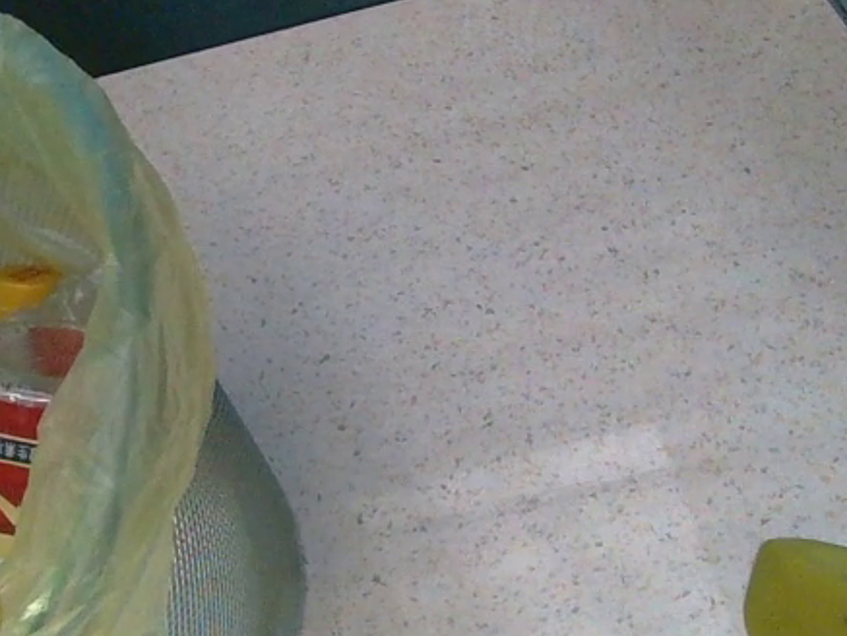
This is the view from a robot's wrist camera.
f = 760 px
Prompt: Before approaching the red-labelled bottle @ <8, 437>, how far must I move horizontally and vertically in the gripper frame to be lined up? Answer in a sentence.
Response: The in-plane displacement from the gripper axis to the red-labelled bottle @ <8, 437> amounts to 89 mm left and 43 mm down.

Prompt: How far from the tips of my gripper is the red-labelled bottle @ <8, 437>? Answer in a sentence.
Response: Measured at the fingertips, my distance to the red-labelled bottle @ <8, 437> is 131 mm.

